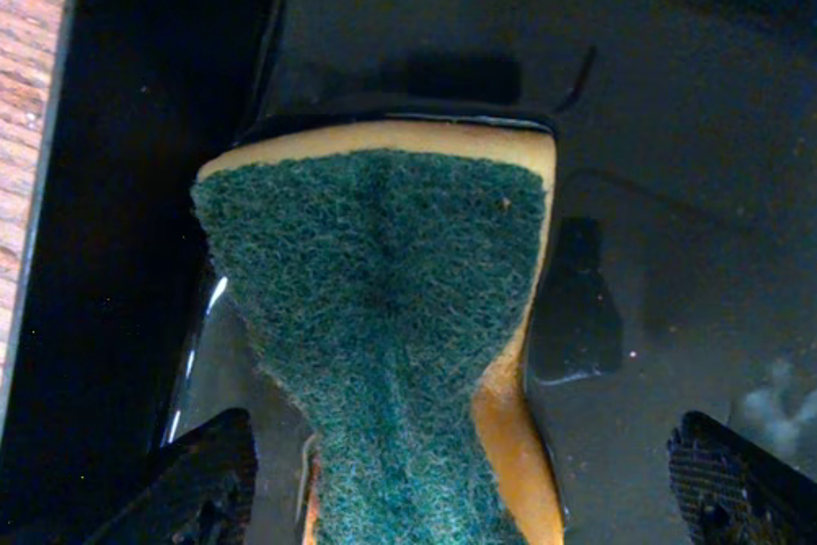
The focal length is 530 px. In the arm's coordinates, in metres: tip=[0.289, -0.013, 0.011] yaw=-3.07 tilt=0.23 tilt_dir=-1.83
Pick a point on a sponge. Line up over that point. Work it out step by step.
Sponge: at (374, 219)
Where the gripper would land: (458, 439)
Error right in the image ≈ -0.013 m
Error up in the image ≈ 0.041 m
Image right, in the arm's axes = (cos(yaw), sin(yaw)) = (cos(-3.07), sin(-3.07)) = (-0.997, -0.072)
Image up, in the arm's axes = (-sin(yaw), cos(yaw)) = (0.072, -0.997)
Move = error right · image right + error up · image up = -0.013 · (-0.997, -0.072) + 0.041 · (0.072, -0.997) = (0.016, -0.040) m
Target = tip + move = (0.289, -0.013) + (0.016, -0.040) = (0.305, -0.053) m
Distance to move = √(0.016² + (-0.040)²) = 0.043 m
Lined up before moving (within 0.02 m)? 0.043 ≥ 0.02, so no
